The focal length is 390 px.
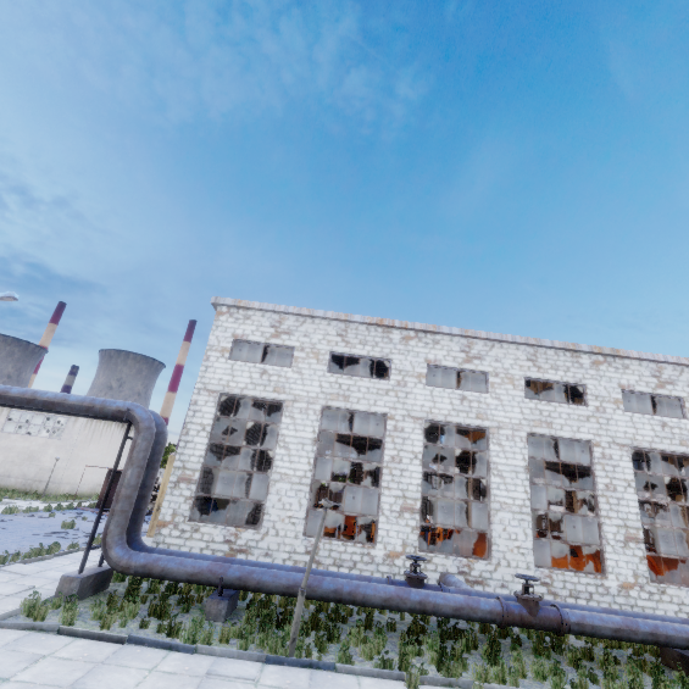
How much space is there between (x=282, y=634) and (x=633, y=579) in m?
13.9

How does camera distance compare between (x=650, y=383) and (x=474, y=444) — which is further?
(x=474, y=444)

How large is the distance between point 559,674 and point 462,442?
24004 millimetres

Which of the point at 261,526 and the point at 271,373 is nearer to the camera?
the point at 261,526

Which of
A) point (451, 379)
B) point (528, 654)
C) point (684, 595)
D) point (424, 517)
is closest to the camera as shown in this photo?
point (528, 654)

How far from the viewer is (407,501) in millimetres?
15937

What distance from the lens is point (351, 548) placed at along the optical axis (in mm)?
15289

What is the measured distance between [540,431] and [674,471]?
27.5 meters

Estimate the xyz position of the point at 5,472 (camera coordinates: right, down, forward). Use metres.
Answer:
(-30.10, 11.40, 35.37)

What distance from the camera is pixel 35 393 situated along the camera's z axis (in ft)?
41.0

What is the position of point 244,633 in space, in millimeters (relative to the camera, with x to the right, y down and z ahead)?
(-2341, 6797, 9436)

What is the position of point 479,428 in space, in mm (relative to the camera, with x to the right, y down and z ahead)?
(5956, 3708, 17214)

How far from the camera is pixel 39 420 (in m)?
52.7

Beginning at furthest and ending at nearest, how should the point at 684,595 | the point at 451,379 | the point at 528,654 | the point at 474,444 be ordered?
the point at 474,444 → the point at 451,379 → the point at 684,595 → the point at 528,654

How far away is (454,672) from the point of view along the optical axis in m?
8.70

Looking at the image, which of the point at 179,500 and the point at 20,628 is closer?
the point at 20,628

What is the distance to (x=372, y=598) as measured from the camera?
35.7 ft

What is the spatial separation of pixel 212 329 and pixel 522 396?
1450 centimetres

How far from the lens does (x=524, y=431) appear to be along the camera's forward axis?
673 inches

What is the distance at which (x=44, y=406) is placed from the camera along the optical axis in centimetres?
1244

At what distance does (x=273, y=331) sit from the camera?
1828 cm

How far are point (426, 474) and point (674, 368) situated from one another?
20.3m

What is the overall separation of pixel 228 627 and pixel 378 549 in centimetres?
727
